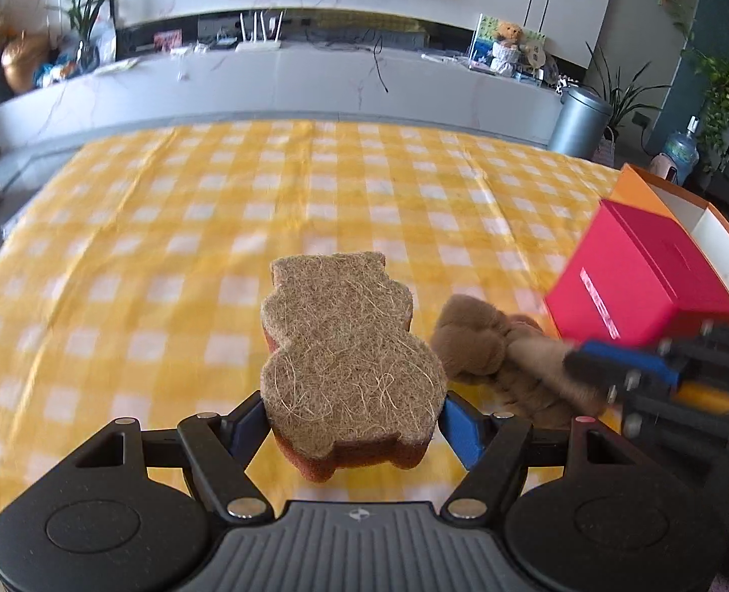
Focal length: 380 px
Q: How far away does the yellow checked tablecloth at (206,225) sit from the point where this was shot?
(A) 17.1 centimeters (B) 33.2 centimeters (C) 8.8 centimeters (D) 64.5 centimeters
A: (B) 33.2 centimeters
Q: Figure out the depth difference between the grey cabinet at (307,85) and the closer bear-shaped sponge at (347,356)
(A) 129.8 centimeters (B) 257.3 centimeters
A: (A) 129.8 centimeters
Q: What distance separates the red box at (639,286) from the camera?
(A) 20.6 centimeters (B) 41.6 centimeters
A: (A) 20.6 centimeters
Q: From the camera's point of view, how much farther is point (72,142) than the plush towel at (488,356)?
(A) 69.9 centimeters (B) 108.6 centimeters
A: (B) 108.6 centimeters
